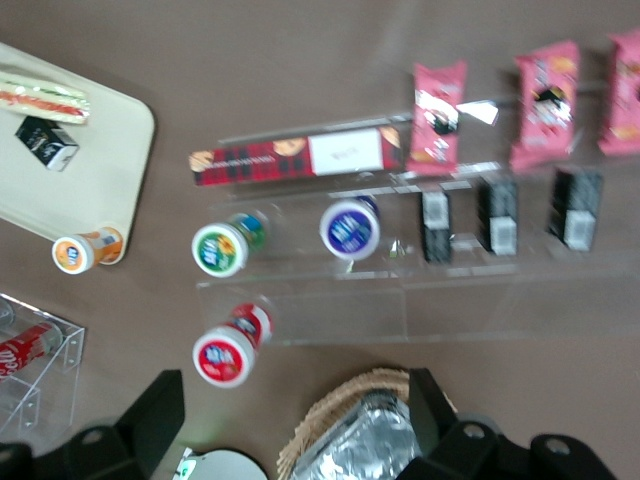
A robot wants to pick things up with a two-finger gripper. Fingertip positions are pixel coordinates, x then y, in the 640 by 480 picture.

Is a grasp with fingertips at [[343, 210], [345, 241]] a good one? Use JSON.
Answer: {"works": false, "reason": "too_narrow"}

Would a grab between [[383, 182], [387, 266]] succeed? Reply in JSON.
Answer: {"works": false, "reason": "slips"}

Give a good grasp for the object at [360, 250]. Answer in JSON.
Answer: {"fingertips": [[319, 207], [386, 245]]}

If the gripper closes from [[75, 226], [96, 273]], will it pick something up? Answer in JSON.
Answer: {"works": true}

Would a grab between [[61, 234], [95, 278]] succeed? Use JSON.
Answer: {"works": true}

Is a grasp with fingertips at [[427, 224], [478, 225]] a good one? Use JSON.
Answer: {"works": false, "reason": "finger_hits_object"}

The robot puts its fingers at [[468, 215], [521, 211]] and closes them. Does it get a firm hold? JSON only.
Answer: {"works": true}

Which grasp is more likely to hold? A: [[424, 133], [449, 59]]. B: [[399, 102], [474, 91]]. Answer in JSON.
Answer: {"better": "B", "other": "finger_hits_object"}

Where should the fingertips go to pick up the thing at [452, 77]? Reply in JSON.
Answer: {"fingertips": [[400, 94], [469, 115]]}

